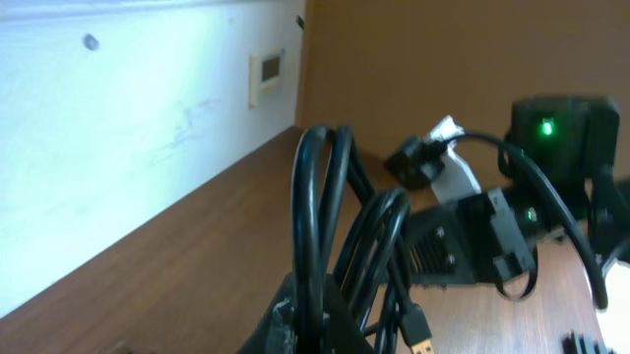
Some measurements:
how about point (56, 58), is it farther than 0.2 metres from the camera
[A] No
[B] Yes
[B] Yes
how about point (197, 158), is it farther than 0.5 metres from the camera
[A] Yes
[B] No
[A] Yes
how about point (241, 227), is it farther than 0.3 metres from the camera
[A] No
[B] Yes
[B] Yes
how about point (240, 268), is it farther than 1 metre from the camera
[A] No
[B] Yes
[A] No
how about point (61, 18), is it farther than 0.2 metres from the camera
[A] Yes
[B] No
[A] Yes
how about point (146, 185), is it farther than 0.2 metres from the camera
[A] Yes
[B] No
[A] Yes
